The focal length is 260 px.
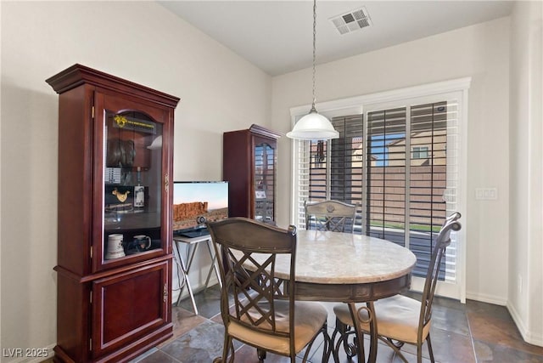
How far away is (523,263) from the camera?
2.16 metres

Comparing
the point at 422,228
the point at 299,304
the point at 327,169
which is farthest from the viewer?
the point at 327,169

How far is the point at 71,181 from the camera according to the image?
5.61ft

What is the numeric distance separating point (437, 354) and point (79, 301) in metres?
2.43

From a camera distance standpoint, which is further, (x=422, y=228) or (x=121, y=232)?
(x=422, y=228)

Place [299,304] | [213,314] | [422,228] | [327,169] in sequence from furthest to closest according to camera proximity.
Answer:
1. [327,169]
2. [422,228]
3. [213,314]
4. [299,304]

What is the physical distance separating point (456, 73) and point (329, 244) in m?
2.46

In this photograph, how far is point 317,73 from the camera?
3.79 meters

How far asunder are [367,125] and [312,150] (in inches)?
32.1

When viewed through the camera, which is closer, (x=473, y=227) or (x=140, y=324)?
(x=140, y=324)

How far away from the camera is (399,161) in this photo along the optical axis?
317 cm

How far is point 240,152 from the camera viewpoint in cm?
312

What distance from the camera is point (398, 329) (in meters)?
1.42

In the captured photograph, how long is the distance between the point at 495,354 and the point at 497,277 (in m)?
1.12

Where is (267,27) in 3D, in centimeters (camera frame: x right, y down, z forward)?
(-4, -167, 288)

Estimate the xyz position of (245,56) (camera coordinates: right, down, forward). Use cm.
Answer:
(-35, -168, 356)

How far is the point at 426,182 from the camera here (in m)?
2.99

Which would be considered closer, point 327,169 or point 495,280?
point 495,280

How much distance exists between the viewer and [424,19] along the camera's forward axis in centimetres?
271

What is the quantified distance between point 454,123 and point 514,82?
0.58m

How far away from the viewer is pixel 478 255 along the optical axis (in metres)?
2.79

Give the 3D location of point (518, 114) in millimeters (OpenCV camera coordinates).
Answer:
(2189, -593, 2344)

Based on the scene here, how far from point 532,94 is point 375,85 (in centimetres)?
159
